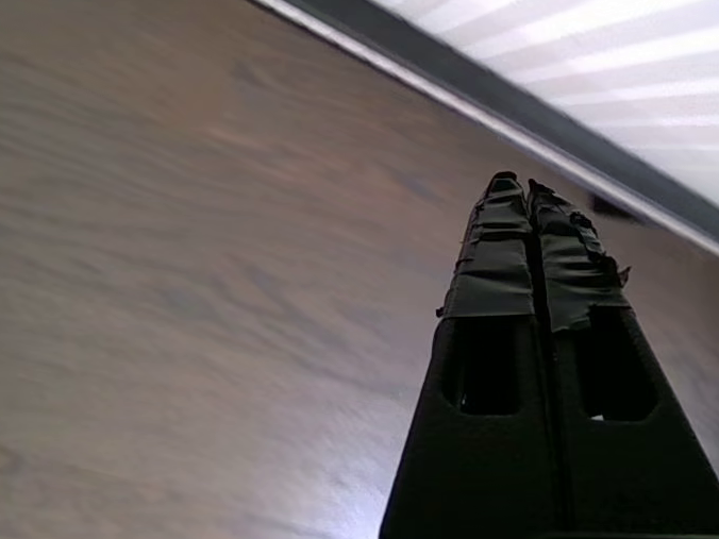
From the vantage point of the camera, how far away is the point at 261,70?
53.1 centimetres

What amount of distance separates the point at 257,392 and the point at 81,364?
129 millimetres

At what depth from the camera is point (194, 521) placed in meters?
0.575

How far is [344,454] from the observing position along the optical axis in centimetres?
59.5

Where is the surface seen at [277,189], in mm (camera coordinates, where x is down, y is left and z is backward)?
(-63, 62, -548)

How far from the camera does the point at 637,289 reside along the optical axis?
639 millimetres

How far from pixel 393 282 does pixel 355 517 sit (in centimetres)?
20.6

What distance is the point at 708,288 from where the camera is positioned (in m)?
0.656

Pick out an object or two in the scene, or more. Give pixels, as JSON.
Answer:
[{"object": "handle strip", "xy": [437, 63]}]

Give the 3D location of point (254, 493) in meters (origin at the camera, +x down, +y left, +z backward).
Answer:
(0.182, 0.082, -0.583)

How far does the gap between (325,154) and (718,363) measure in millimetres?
460

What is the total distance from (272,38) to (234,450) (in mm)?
324

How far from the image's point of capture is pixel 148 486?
563mm

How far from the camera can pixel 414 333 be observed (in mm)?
594

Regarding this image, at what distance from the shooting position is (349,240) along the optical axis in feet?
1.861
